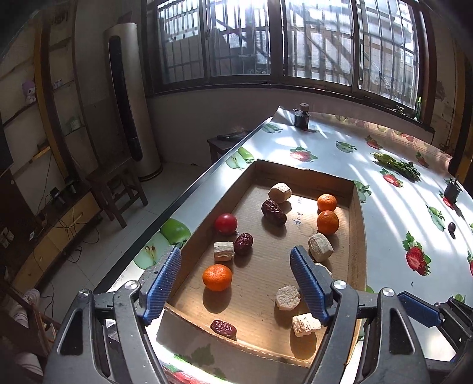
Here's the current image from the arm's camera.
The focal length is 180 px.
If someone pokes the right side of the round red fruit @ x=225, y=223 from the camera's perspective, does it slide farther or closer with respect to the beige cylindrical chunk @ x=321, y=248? farther
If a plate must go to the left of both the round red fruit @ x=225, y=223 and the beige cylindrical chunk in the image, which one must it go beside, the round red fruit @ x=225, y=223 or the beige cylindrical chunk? the round red fruit
